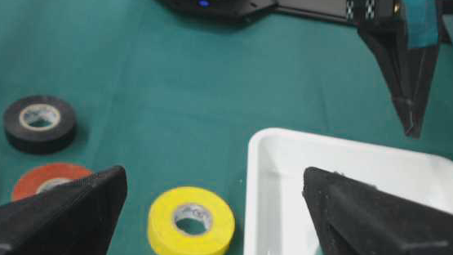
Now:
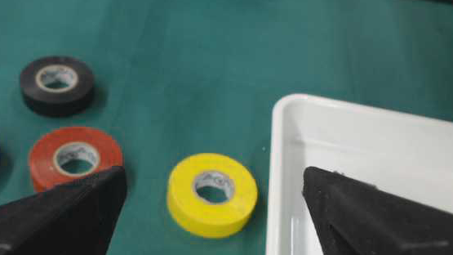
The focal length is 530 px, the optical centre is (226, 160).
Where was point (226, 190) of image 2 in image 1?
[205, 222]
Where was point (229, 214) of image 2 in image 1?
[208, 245]
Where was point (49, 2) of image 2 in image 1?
[32, 44]
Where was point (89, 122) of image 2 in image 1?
[71, 158]
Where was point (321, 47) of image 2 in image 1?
[296, 83]
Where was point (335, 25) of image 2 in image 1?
[309, 61]
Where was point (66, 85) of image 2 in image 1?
[49, 123]
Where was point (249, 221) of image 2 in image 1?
[226, 252]
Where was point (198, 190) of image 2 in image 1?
[178, 222]
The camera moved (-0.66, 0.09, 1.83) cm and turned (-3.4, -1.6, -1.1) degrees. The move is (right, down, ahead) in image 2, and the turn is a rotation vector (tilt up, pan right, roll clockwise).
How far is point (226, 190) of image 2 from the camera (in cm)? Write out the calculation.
Match in image 1: (205, 222)
Lens distortion: small
Without the rotation = (205, 222) rotated by (3.4, 1.6, 1.1) degrees = (219, 190)
Parallax in x = 219 - 226 = -7 px, too small to triangulate
Depth by eye ≈ 44.5 cm
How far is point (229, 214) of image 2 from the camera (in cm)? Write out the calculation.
Match in image 1: (208, 245)
Lens distortion: small
Without the rotation = (208, 245) rotated by (3.4, 1.6, 1.1) degrees = (222, 213)
Parallax in x = 222 - 229 = -7 px, too small to triangulate
Depth by eye ≈ 41.3 cm
